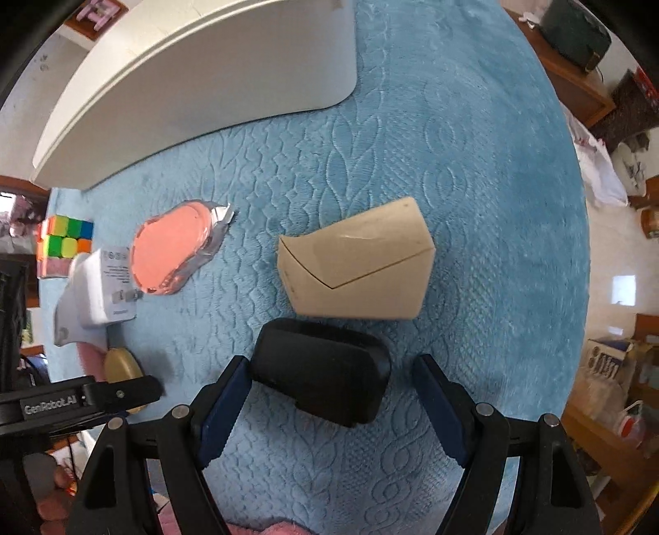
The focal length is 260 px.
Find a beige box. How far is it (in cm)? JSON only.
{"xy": [354, 263], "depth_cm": 9.3}
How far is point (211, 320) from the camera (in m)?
0.13
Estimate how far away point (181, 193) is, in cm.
13.4
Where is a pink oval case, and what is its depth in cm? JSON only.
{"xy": [169, 251], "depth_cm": 11.9}
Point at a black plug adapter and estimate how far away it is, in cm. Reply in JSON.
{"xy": [321, 382], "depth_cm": 10.0}
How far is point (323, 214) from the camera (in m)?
0.12
